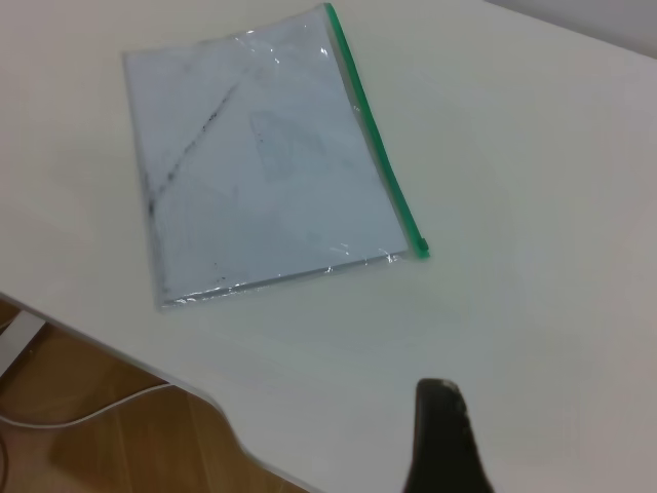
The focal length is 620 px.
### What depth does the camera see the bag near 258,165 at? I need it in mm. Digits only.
602

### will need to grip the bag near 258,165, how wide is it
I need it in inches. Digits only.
9.3

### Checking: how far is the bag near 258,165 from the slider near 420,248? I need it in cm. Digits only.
17.5

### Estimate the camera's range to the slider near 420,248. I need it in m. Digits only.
0.560

